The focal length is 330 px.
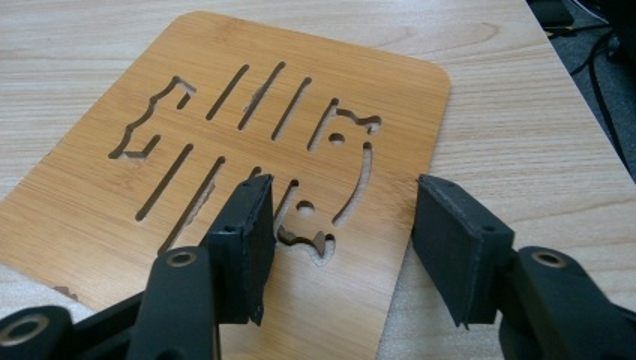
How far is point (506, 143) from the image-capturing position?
0.126m

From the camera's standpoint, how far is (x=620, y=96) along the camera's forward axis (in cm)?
90.8

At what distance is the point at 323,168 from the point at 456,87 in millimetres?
71

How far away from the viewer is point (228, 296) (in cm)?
7.1

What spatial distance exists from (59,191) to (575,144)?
19.7 centimetres

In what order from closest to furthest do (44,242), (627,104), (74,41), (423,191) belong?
(423,191), (44,242), (74,41), (627,104)

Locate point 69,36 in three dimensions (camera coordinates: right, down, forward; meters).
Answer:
(-0.130, -0.075, 0.170)

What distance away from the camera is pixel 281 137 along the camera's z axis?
130 millimetres

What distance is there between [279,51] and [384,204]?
3.59 inches

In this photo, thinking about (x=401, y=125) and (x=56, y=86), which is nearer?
(x=401, y=125)

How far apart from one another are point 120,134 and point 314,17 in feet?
0.359

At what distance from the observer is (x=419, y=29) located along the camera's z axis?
16.1cm

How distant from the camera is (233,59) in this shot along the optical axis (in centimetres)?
15.4

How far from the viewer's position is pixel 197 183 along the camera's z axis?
0.398 feet

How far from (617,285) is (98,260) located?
0.538ft

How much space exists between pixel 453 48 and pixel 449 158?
6.3 cm

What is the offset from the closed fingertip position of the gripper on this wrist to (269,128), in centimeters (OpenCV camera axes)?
(-2.8, -2.8, 2.0)

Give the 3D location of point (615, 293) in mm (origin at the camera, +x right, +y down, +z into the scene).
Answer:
(89, 34, 97)

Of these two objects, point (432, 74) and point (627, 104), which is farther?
point (627, 104)

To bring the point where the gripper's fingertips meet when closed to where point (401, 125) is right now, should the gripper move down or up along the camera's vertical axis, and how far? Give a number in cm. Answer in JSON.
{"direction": "up", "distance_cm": 2.8}

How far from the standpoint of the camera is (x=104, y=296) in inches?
3.95

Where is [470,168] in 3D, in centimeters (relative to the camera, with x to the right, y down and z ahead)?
(5.7, -0.4, 12.0)

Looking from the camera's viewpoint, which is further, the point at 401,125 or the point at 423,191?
the point at 401,125

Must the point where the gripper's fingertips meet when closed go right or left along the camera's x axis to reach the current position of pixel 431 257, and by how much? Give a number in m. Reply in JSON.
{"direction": "right", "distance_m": 0.023}

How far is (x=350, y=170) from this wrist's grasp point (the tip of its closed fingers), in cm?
1.4

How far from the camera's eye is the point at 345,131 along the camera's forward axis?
0.131m

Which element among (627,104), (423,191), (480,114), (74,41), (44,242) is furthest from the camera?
(627,104)
